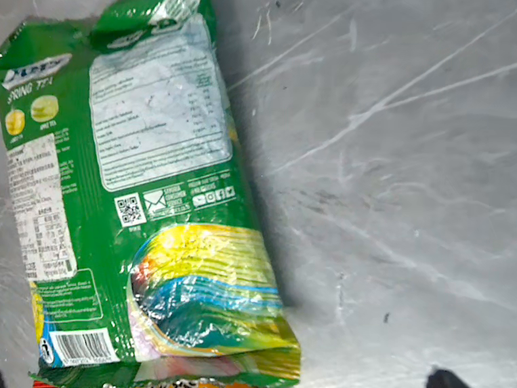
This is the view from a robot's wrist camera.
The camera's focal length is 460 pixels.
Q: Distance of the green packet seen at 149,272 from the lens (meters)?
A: Looks like 0.188 m.
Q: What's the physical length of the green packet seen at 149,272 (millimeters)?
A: I'd put the green packet seen at 149,272 at 160 mm.
